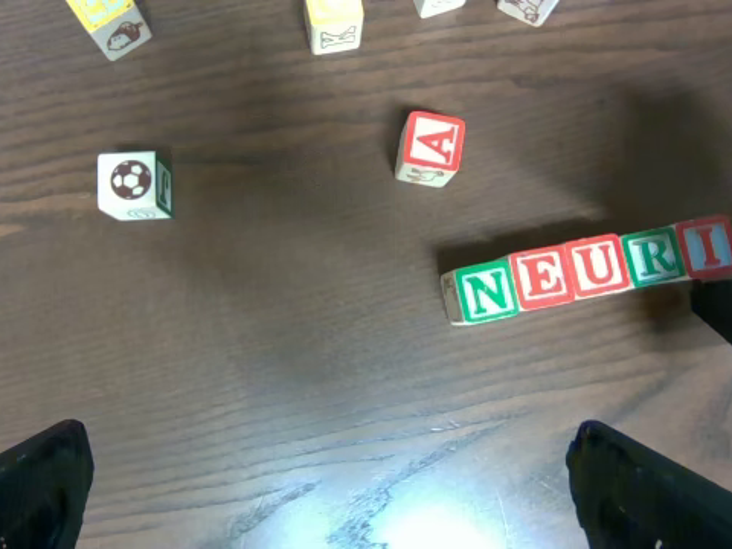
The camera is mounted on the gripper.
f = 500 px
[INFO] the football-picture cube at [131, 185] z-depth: 9.6 in
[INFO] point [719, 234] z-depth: 10.8 in
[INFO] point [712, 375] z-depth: 11.7 in
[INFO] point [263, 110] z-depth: 11.4 in
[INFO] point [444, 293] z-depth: 11.0 in
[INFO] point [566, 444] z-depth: 11.2 in
